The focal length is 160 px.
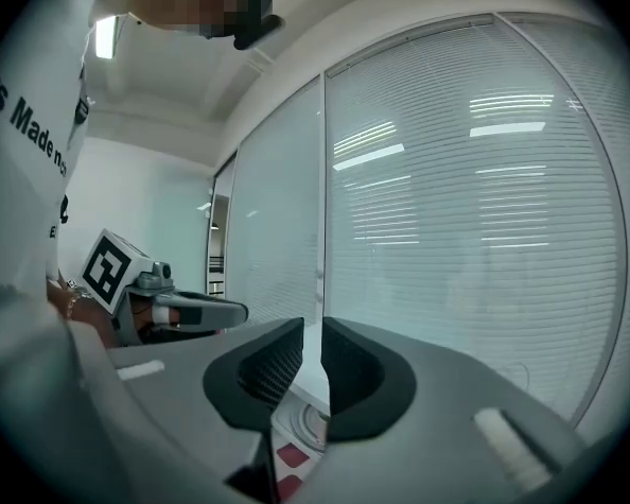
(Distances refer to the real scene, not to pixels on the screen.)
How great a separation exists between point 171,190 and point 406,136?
2.874m

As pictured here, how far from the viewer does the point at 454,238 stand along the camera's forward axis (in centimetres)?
38.4

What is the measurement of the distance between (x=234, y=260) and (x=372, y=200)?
4.161 ft

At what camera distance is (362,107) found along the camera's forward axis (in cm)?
57.7

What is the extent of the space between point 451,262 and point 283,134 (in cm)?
122.4

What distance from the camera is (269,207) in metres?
0.999

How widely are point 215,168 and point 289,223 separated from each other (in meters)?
2.309

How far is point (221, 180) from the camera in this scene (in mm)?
2206

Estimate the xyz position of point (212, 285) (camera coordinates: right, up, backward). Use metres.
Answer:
(-1.720, -0.588, -2.429)

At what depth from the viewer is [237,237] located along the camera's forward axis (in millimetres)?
1357

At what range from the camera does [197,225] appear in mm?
2178

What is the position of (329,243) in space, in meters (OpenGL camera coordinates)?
(0.061, 0.036, -0.675)

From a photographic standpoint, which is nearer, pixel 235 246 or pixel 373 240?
pixel 373 240

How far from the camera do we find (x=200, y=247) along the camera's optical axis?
2.236m

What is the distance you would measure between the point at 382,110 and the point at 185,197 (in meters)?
2.728

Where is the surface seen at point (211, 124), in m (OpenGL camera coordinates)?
(-1.927, 2.315, -2.143)

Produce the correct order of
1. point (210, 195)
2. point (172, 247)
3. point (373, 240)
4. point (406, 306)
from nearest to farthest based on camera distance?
point (406, 306) → point (373, 240) → point (172, 247) → point (210, 195)

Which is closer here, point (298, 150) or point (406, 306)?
point (406, 306)

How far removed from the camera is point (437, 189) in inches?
16.23

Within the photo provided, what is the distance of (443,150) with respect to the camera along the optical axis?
15.20 inches

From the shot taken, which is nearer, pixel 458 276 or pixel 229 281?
pixel 458 276

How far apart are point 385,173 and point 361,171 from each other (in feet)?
0.344

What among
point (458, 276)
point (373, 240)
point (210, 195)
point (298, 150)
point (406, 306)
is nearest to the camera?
point (458, 276)
